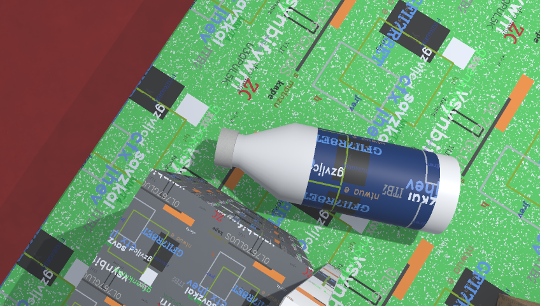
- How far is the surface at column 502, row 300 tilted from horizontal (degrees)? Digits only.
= 90
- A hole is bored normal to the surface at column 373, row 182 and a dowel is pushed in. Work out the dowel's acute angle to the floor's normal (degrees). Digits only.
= 7
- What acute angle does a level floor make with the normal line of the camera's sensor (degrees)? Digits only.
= 85
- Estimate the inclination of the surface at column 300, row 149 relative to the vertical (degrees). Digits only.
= 75
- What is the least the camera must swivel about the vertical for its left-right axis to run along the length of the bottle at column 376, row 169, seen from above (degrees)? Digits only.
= 12
